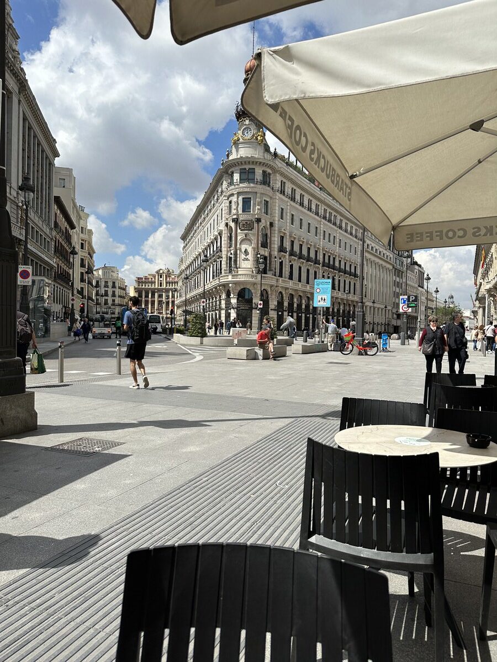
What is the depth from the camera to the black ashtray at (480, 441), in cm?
284.6
